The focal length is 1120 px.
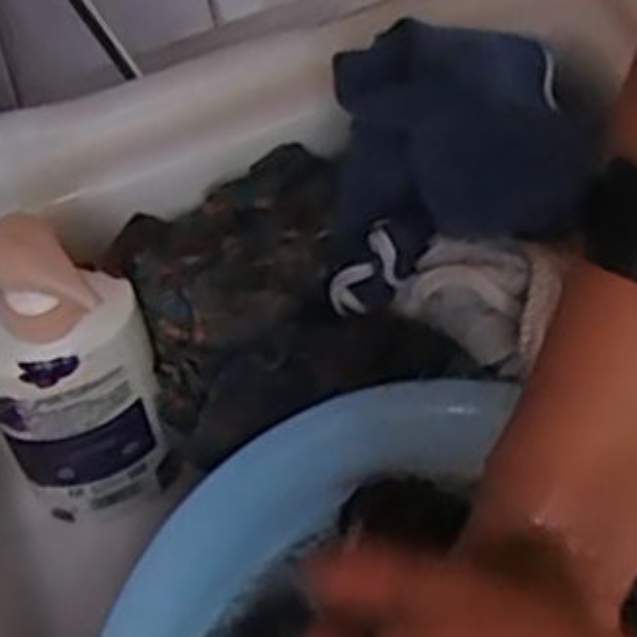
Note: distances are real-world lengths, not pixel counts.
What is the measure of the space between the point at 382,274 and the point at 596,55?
0.17 metres

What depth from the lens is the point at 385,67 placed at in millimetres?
518

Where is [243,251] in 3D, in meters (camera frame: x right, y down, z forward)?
(-0.037, -0.033, 0.553)

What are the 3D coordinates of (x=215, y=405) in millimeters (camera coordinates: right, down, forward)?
(-50, 42, 555)

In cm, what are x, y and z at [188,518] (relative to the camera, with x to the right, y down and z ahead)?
(-6.1, 9.4, 54.1)

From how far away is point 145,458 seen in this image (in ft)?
2.04

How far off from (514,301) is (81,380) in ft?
0.66

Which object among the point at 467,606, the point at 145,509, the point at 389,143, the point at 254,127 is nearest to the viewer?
the point at 467,606

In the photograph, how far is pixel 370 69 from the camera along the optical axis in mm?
520

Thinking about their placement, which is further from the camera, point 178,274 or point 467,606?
point 178,274

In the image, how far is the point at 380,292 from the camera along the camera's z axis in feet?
1.83

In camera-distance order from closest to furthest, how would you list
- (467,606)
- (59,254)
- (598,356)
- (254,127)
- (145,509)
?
(467,606) → (598,356) → (59,254) → (254,127) → (145,509)

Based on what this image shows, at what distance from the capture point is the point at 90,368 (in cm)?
50.7

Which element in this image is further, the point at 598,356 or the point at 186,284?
the point at 186,284

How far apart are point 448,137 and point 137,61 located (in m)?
1.10

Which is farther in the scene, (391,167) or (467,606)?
(391,167)

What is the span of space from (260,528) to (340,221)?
0.15 m

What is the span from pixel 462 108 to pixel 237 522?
224 mm

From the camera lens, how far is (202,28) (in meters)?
1.55

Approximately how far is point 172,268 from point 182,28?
1078 millimetres

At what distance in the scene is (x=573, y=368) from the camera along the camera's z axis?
1.270ft

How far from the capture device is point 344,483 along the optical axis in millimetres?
561

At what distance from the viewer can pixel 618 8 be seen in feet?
1.94
